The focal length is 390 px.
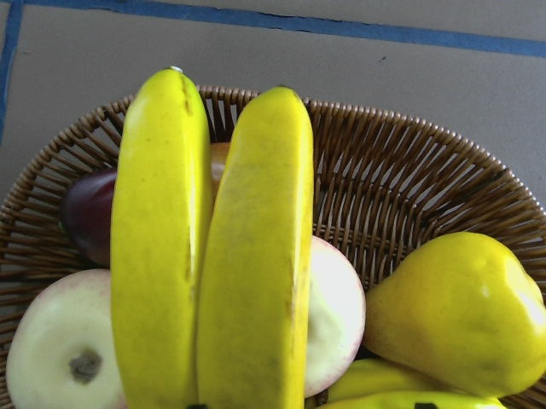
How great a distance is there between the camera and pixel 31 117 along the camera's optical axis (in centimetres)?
25.6

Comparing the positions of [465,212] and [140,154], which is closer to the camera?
[140,154]

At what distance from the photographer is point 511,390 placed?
0.172 metres

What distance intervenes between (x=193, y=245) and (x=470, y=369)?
0.131 m

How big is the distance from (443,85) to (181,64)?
167 mm

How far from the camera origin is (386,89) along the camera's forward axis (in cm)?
25.0

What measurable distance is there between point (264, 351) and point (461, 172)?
14.5cm

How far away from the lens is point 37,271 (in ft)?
0.742

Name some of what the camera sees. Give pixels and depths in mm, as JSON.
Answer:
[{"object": "yellow pear", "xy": [453, 308], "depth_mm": 173}]

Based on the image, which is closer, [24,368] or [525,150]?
[24,368]

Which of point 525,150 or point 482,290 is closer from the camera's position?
point 482,290

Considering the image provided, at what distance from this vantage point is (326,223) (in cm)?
24.1

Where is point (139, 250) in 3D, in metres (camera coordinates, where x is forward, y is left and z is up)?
(0.149, 0.051, -0.018)

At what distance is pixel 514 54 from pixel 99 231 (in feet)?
0.873

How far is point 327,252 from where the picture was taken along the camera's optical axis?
186 mm

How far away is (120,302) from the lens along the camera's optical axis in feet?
0.490

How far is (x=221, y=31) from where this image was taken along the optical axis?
10.02 inches

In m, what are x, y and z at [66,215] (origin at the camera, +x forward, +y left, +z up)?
(0.201, 0.105, -0.006)
